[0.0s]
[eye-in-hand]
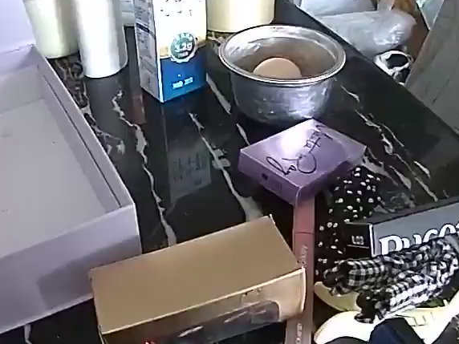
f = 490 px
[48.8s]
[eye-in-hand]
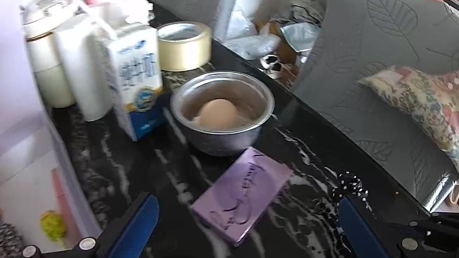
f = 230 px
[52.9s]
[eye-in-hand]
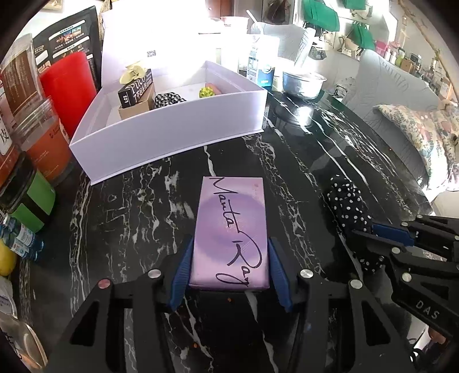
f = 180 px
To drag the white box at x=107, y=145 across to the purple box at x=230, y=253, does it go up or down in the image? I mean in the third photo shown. down
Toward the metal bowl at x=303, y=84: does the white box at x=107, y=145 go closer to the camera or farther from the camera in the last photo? farther
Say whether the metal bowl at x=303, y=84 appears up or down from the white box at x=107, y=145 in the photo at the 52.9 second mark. up
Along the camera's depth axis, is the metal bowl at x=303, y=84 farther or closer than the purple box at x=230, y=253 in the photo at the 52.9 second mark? farther
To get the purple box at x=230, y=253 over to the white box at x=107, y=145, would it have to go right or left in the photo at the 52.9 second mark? left
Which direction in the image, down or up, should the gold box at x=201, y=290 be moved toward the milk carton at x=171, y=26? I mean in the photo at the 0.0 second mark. up
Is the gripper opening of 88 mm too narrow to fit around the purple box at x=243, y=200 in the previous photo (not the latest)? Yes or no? No.
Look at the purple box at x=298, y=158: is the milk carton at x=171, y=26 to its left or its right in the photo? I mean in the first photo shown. left
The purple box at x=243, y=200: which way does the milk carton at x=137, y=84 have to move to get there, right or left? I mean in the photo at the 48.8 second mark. right
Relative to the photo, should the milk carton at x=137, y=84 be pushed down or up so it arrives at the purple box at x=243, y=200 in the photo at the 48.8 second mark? down
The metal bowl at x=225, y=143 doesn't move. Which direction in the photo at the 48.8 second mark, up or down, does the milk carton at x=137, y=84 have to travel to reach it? down
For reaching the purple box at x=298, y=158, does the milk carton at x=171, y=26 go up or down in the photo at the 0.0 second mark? down
